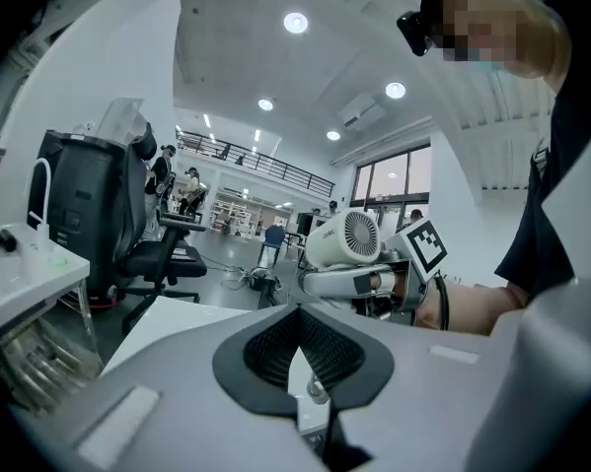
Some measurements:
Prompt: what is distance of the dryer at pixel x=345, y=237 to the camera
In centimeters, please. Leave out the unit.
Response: 16.0

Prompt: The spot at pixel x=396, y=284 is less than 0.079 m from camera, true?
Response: No

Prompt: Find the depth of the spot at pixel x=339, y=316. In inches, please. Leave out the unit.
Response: 3.4

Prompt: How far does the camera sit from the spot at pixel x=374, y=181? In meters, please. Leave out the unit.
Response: 5.030

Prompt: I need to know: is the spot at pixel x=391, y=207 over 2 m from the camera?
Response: Yes

